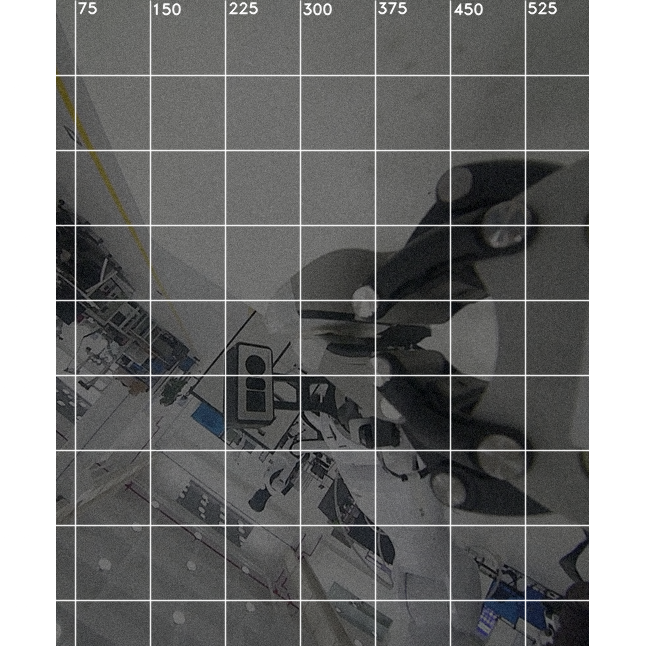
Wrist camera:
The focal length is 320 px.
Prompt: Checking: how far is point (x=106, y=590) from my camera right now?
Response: Approx. 118.6 in.

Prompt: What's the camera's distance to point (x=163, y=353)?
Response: Approx. 226.9 in.

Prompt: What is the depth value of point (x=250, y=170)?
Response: Approx. 13.1 in.

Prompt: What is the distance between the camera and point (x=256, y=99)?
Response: Approx. 10.3 in.

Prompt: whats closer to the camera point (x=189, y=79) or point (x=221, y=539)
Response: Point (x=189, y=79).

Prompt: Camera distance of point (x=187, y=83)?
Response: Approx. 11.1 in.

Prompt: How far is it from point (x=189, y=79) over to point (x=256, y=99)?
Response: Approx. 3.0 in.

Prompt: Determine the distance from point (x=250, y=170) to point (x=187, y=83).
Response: Approx. 3.6 in.

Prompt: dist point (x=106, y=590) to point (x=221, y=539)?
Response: Approx. 96.3 in.

